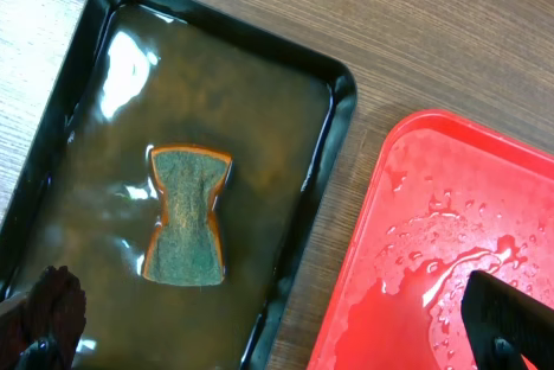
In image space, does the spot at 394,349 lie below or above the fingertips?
below

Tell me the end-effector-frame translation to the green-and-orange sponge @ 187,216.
0.056 m to the left, 0.077 m down, 0.143 m forward

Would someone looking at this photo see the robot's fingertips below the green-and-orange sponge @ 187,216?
yes

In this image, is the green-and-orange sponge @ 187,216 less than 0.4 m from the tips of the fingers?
yes

